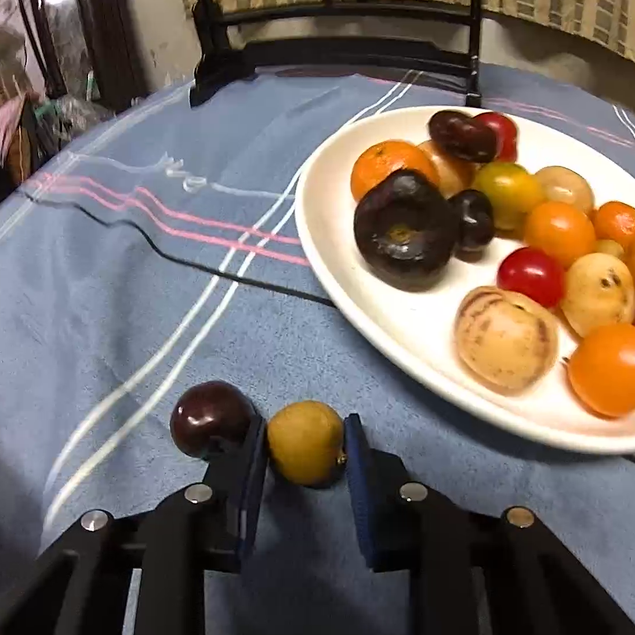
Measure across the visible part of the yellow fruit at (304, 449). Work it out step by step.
Real span ≈ 2.9 cm
Opposite edges: (304, 401), (304, 485)
Apparent span = 485 − 401 = 84 px
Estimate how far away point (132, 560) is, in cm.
6.3
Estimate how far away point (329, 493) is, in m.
0.118
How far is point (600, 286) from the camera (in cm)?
10.7
